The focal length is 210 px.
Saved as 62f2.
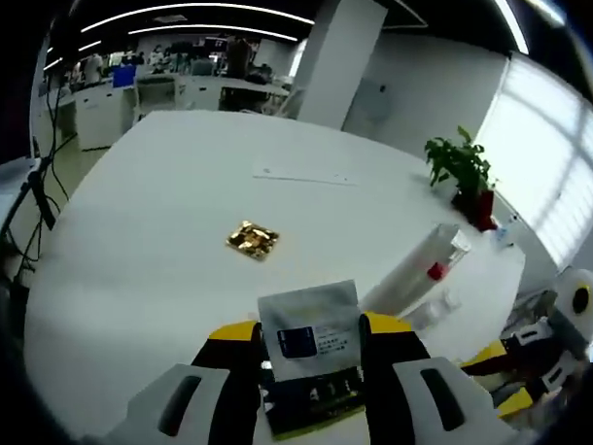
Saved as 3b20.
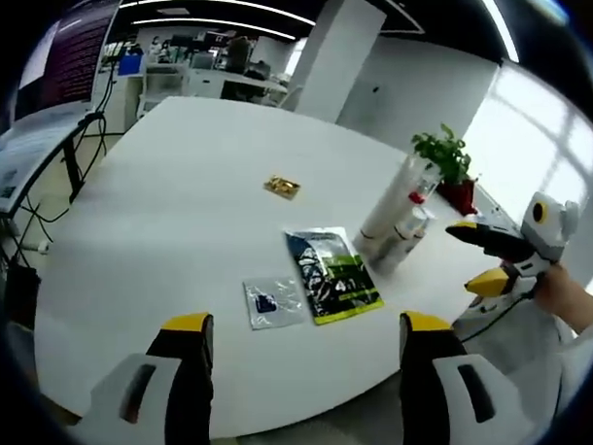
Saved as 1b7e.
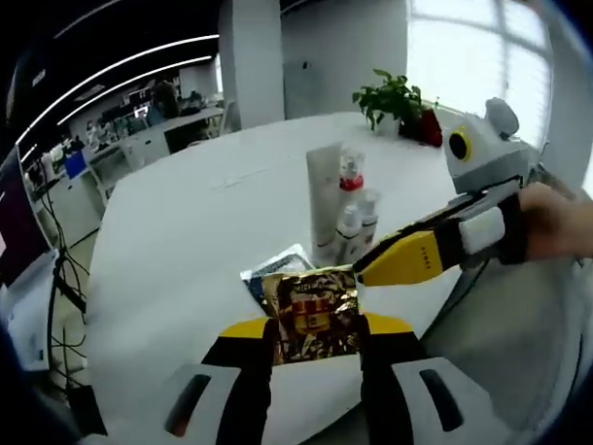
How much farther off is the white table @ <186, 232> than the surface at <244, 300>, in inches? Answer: 5.1 in
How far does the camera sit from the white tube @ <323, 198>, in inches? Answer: 10.6 in
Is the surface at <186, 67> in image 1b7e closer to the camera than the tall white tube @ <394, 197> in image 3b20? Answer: no
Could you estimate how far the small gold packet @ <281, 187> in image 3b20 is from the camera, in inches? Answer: 16.3 in
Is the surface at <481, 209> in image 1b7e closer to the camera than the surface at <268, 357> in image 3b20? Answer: yes
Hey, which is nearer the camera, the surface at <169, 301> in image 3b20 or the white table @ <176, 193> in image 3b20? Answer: the surface at <169, 301> in image 3b20
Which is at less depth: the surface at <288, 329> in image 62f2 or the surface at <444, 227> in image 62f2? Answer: the surface at <288, 329> in image 62f2
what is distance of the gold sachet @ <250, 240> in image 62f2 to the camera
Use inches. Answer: 12.2 in
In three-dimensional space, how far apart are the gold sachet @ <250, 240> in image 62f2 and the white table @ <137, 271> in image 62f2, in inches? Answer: 7.1 in
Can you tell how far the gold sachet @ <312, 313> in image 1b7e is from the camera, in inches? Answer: 4.5 in
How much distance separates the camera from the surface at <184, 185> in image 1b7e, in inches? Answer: 23.8 in
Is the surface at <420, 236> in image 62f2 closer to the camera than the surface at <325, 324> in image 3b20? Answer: no
